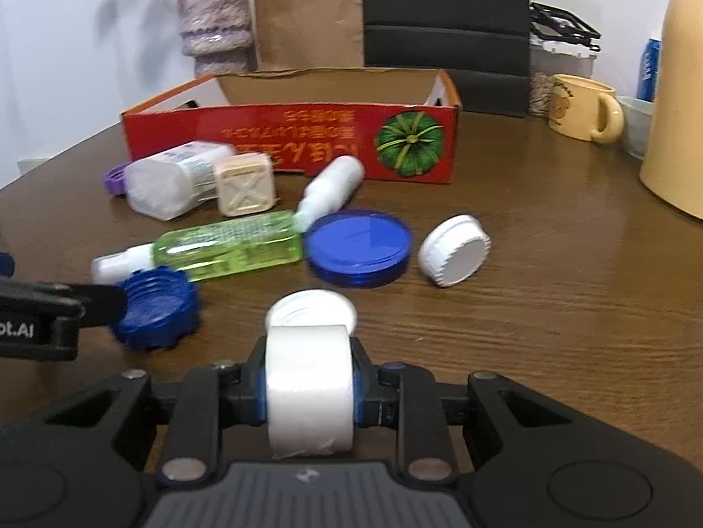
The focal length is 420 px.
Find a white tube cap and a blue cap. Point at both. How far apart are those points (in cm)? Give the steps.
White tube cap: pixel (455, 249), depth ~ 21.3 cm
Blue cap: pixel (362, 249), depth ~ 24.9 cm
Offset in the image plane ~ 4.6 cm
Depth offset = 24.9 - 21.3 = 3.6 cm
Total distance = sqrt(offset in the image plane**2 + depth offset**2) = sqrt(4.6**2 + 3.6**2) = 5.8 cm
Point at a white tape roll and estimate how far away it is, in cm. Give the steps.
Location: (306, 361)
Opposite edges: (266, 392), (353, 389)
Size in the image = sqrt((353 - 266)**2 + (392 - 389)**2) = 87 px
True size ~ 2.2 cm
Distance = focal length * true size / size in the image = 420 * 2.2 / 87 = 10.6 cm
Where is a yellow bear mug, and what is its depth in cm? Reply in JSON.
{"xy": [587, 112], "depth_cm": 44.8}
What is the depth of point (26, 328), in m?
0.110
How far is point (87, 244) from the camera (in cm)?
30.8
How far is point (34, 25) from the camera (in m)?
0.872
